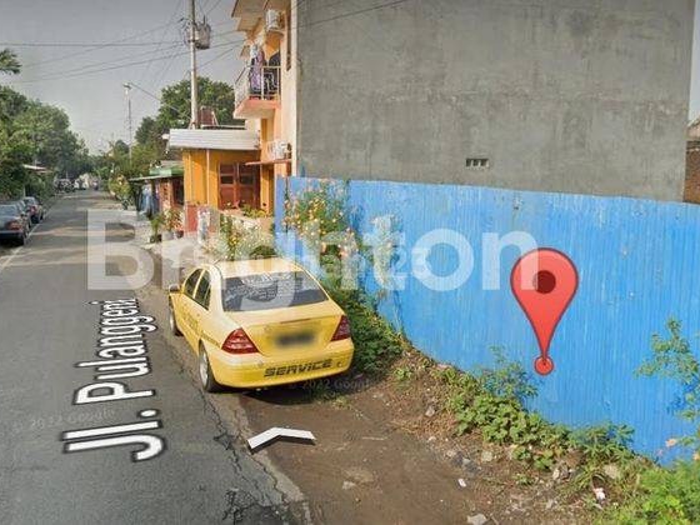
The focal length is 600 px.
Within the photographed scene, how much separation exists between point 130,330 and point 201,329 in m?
3.41

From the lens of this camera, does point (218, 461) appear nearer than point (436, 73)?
Yes

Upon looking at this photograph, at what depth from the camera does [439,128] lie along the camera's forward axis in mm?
16242

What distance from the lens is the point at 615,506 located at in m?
4.31

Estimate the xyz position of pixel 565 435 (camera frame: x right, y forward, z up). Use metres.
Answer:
(1.82, 5.26, -1.47)

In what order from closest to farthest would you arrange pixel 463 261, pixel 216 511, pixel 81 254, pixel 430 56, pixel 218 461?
pixel 216 511 < pixel 218 461 < pixel 463 261 < pixel 430 56 < pixel 81 254

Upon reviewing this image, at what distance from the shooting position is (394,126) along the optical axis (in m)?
15.9

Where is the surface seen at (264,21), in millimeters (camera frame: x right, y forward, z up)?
(-2688, 18775, 7528)

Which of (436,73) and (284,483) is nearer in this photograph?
(284,483)

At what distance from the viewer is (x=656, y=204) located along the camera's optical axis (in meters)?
4.63

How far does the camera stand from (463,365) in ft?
22.5

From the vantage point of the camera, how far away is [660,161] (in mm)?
18421

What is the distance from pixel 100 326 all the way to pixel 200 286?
10.9ft

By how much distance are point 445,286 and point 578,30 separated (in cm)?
1277

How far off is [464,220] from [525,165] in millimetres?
11019

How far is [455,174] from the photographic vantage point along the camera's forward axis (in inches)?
651

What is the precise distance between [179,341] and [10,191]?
109 feet

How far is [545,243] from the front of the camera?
18.6 feet

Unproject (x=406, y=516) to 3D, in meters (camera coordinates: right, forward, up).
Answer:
(0.41, 4.48, -1.87)

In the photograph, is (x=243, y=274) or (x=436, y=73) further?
(x=436, y=73)

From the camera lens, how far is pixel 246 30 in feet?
73.4

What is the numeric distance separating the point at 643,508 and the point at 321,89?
13099 millimetres

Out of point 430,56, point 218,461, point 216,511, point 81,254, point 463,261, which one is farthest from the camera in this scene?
point 81,254
